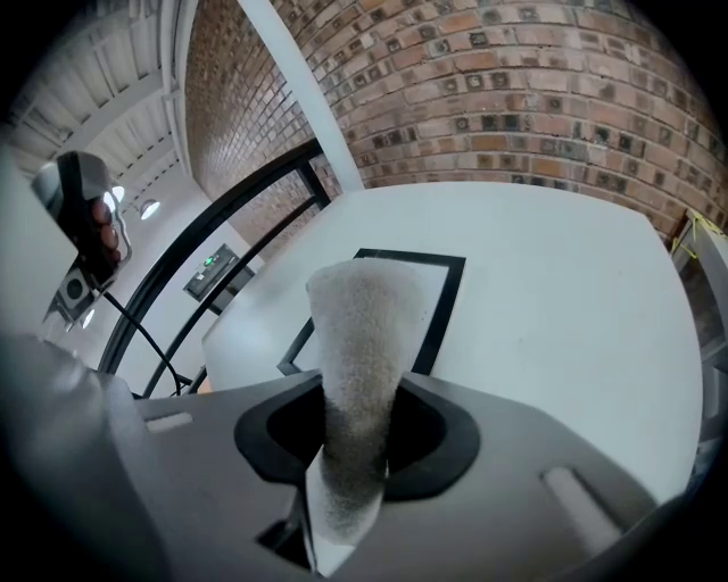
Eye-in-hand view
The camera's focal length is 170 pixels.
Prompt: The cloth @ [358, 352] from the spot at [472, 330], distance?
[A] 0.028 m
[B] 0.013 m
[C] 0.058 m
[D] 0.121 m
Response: D

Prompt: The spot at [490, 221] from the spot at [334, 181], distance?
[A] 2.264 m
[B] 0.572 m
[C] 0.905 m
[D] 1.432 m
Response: C

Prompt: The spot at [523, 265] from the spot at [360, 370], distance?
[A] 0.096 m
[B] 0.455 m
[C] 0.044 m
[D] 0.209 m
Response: D

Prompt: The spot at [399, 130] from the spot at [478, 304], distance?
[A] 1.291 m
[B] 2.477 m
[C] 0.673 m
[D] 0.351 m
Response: C

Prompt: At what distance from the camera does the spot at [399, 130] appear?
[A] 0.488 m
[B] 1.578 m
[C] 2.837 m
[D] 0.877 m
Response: A

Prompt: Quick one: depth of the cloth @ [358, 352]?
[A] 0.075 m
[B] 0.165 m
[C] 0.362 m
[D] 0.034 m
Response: A

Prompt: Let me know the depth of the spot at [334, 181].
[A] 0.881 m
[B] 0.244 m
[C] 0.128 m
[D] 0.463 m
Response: A

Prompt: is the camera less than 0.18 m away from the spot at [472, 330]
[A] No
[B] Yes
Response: B

